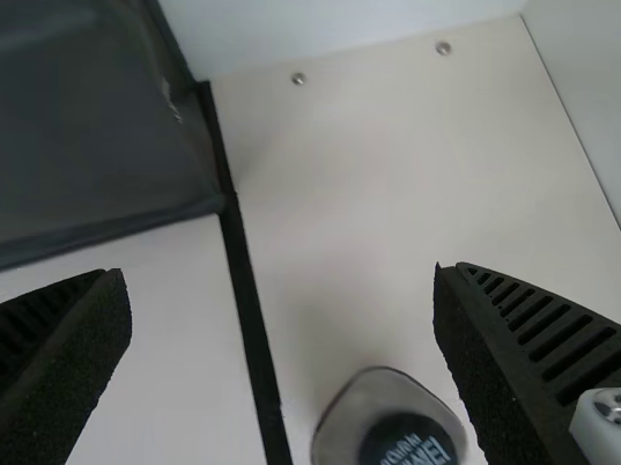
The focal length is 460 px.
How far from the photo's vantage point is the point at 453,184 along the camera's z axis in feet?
1.258

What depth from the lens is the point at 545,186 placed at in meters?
0.382

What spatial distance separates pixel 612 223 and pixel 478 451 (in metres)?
0.216

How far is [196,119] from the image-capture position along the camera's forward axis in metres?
0.379

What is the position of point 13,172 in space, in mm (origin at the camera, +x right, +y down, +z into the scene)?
(-164, -33, 251)

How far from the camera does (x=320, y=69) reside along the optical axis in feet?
1.390

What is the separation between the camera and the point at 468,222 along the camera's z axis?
14.65 inches

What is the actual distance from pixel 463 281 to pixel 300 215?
27.6cm

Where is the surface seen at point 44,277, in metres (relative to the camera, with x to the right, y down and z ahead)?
(-0.214, 0.036, 0.363)

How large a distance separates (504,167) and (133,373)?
344 millimetres

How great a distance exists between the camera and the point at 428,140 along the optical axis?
1.304 feet

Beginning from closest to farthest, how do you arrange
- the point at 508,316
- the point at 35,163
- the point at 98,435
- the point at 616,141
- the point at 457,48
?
the point at 508,316 → the point at 35,163 → the point at 98,435 → the point at 616,141 → the point at 457,48

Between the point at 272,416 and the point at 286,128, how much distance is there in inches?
9.38

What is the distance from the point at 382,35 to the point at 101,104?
28.6 centimetres

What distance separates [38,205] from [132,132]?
92 millimetres

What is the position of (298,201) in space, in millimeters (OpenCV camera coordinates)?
(-10, -25, 380)

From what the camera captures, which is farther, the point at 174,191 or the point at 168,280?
the point at 168,280

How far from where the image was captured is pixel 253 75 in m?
0.423

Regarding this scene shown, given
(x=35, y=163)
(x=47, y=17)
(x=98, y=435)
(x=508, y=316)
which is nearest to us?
(x=508, y=316)

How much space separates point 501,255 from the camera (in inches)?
14.26

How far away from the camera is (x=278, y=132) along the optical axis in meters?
0.403

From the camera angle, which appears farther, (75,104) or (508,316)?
(75,104)

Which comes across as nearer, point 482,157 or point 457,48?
point 482,157
